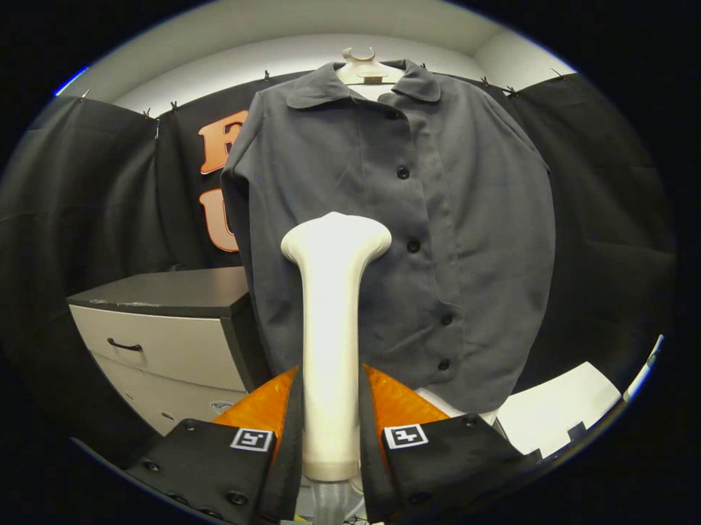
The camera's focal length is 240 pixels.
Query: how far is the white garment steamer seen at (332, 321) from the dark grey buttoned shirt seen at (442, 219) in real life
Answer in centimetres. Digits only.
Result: 20.1
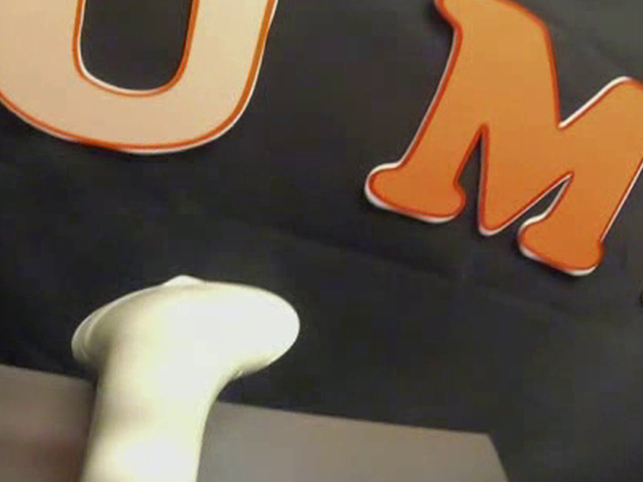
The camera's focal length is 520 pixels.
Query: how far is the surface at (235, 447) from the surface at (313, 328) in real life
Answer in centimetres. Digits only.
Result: 47.1
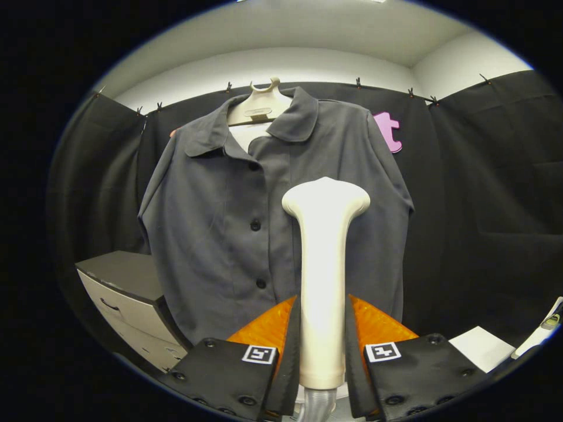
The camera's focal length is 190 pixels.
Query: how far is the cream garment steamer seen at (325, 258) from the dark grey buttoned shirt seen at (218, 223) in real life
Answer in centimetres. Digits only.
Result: 19.8
